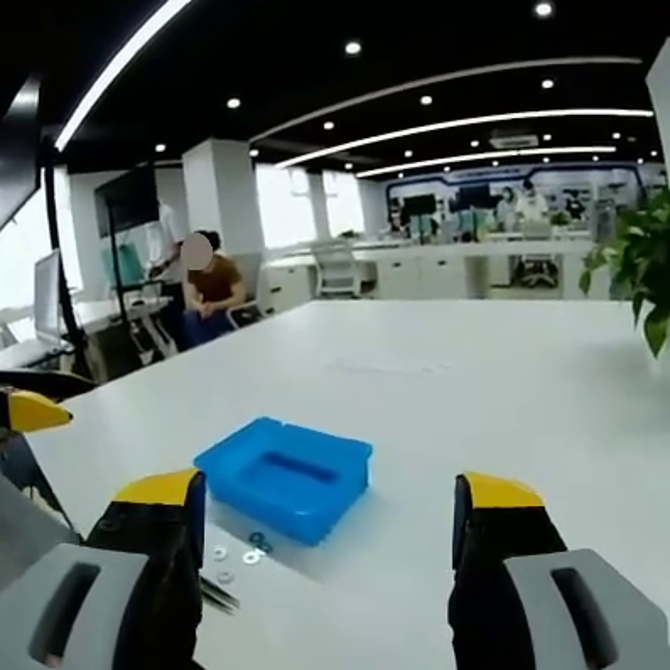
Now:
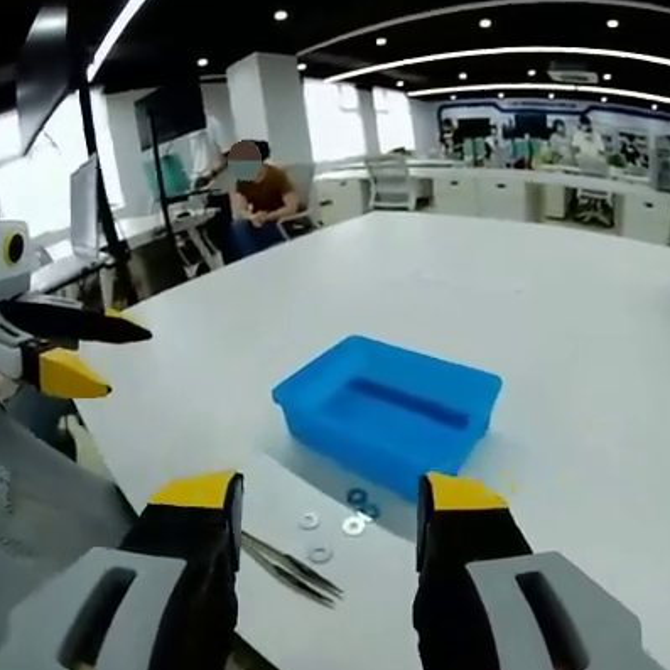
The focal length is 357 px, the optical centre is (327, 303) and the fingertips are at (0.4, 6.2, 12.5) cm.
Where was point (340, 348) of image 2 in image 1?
[251, 427]
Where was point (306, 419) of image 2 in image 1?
[222, 481]
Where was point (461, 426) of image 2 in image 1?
[333, 482]
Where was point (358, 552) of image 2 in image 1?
[255, 576]
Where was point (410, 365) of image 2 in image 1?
[304, 439]
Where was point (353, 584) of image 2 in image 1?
[250, 599]
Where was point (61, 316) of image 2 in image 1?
[24, 378]
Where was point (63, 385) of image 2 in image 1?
[29, 419]
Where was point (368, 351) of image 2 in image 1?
[274, 430]
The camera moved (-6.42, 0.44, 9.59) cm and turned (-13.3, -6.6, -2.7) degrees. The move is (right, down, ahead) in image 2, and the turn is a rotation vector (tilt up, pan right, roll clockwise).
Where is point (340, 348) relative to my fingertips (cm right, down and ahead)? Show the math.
Match in image 1: (251, 427)
Lens distortion: too large to triangulate
Estimated depth ≈ 36.3 cm
Right of the camera = (x - centre x) × depth / focal length = (340 - 327) × 36.3 / 357 = 1.3 cm
Down from the camera = (y - centre y) × depth / focal length = (348 - 303) × 36.3 / 357 = 4.6 cm
Offset = (right, down, depth) - fingertips = (1.3, 4.6, 36.3) - (0.4, 6.2, 12.5) = (0.9, -1.6, 23.8) cm
Is that point where the fingertips would close? no
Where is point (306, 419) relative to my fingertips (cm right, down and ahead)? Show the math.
Match in image 1: (222, 481)
Lens distortion: too large to triangulate
Estimated depth ≈ 28.0 cm
Right of the camera ≈ -1.7 cm
Down from the camera ≈ 9.4 cm
Offset = (right, down, depth) - fingertips = (-1.7, 9.4, 28.0) - (0.4, 6.2, 12.5) = (-2.1, 3.2, 15.5) cm
Is that point where the fingertips would close? no
